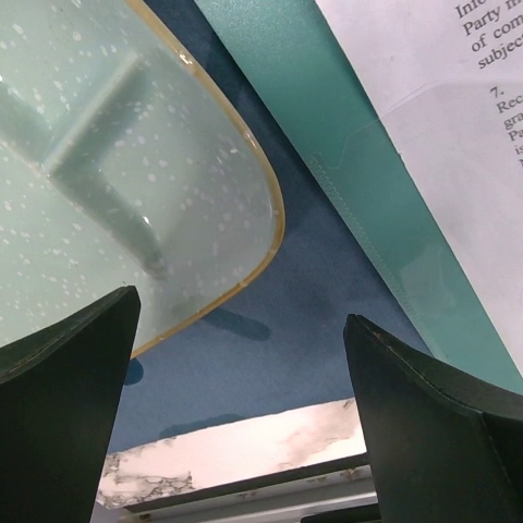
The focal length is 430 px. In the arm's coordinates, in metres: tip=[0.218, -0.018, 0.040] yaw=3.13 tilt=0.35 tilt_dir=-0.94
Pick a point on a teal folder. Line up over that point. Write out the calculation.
Teal folder: at (280, 43)
Where the gripper would land: (248, 285)
Gap right in the picture ≈ 0.011 m
Gap up in the picture ≈ 0.085 m
Picture right, in the arm's axes = (cos(yaw), sin(yaw)) = (cos(3.13), sin(3.13)) = (-1.000, 0.012)
Picture up, in the arm's axes = (-sin(yaw), cos(yaw)) = (-0.012, -1.000)
Move = gap right · picture right + gap up · picture up = 0.011 · (-1.000, 0.012) + 0.085 · (-0.012, -1.000) = (-0.012, -0.085) m
Target = tip + move = (0.218, -0.018) + (-0.012, -0.085) = (0.206, -0.103) m
Distance to move = √((-0.012)² + (-0.085)²) = 0.086 m
Lined up before moving (within 0.02 m)? 0.086 ≥ 0.02, so no
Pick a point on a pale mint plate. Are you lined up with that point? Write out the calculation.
Pale mint plate: at (80, 166)
Where the gripper would land: (248, 285)
Gap right in the picture ≈ -0.056 m
Gap up in the picture ≈ 0.047 m
Picture right, in the arm's axes = (cos(yaw), sin(yaw)) = (cos(3.13), sin(3.13)) = (-1.000, 0.012)
Picture up, in the arm's axes = (-sin(yaw), cos(yaw)) = (-0.012, -1.000)
Move = gap right · picture right + gap up · picture up = -0.056 · (-1.000, 0.012) + 0.047 · (-0.012, -1.000) = (0.055, -0.048) m
Target = tip + move = (0.218, -0.018) + (0.055, -0.048) = (0.273, -0.066) m
Distance to move = √(0.055² + (-0.048)²) = 0.073 m
Lined up (within 0.02 m)? 0.073 ≥ 0.02, so no
